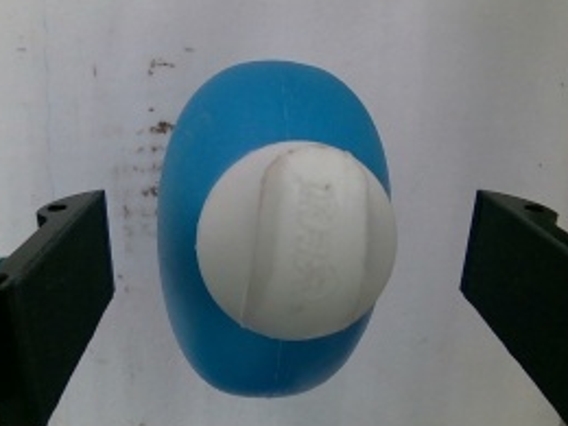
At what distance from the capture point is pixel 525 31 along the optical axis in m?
0.276

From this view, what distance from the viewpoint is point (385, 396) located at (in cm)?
28.9

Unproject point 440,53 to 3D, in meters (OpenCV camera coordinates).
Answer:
(0.087, -0.089, 0.270)

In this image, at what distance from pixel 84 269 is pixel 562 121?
28.6 centimetres

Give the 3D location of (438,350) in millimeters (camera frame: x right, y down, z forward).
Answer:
(91, 82, 290)

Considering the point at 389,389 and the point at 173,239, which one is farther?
the point at 389,389

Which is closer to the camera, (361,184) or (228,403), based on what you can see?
(361,184)

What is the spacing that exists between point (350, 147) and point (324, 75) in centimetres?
2.0

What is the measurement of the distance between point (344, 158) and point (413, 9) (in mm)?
233

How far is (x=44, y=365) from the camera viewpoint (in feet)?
0.240

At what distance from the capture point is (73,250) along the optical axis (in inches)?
3.38

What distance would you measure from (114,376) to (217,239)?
22.9 cm

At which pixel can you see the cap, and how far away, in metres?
(298,241), 0.067 metres

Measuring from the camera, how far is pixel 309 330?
78 millimetres

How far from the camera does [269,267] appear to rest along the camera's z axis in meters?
0.069

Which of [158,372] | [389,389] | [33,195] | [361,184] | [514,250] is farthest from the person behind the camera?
[389,389]

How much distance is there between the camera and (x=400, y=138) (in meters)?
0.273

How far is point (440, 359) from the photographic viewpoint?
0.291 m
